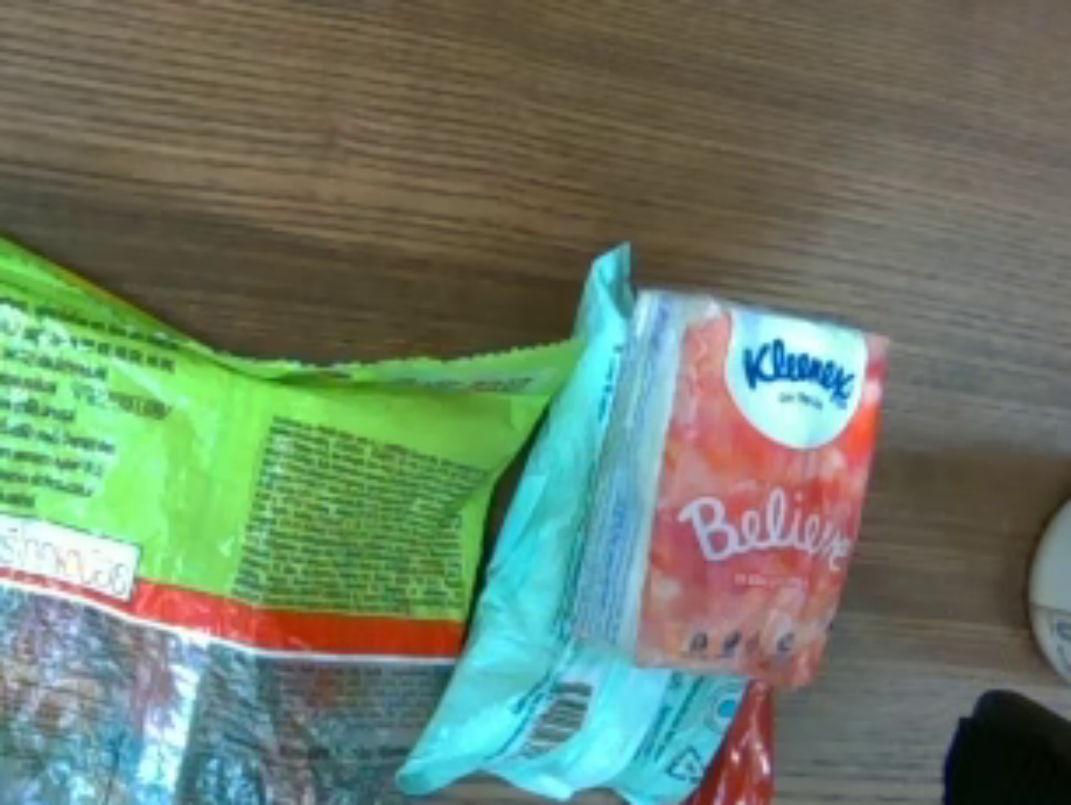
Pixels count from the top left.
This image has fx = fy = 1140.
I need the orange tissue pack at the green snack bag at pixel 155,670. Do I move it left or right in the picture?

Left.

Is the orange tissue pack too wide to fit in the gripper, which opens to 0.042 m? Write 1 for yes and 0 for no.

1

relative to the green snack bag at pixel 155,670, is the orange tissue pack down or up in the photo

Up.

